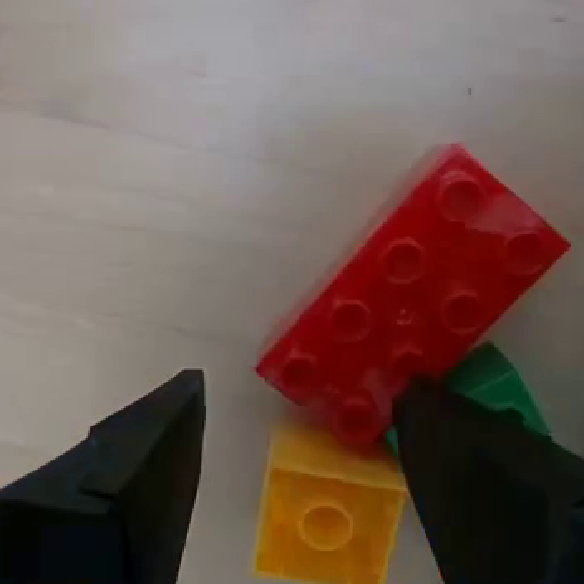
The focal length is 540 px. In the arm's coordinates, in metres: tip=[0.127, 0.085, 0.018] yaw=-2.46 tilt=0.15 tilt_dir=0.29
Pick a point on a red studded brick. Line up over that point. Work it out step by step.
Red studded brick: pixel (410, 294)
Spot straight below the gripper: (306, 370)
Offset right in the image ≈ 0.021 m
Offset up in the image ≈ 0.018 m
Image right, in the arm's axes = (cos(yaw), sin(yaw)) = (cos(-2.46), sin(-2.46)) = (-0.777, -0.630)
Image up, in the arm's axes = (-sin(yaw), cos(yaw)) = (0.630, -0.777)
Move = offset right × image right + offset up × image up = 0.021 × (-0.777, -0.630) + 0.018 × (0.630, -0.777) = (-0.005, -0.027) m
Goal = tip + move = (0.127, 0.085) + (-0.005, -0.027) = (0.122, 0.058) m
Length of the move = √((-0.005)² + (-0.027)²) = 0.027 m
Lined up before the move (within 0.02 m)? 0.027 ≥ 0.02, so no
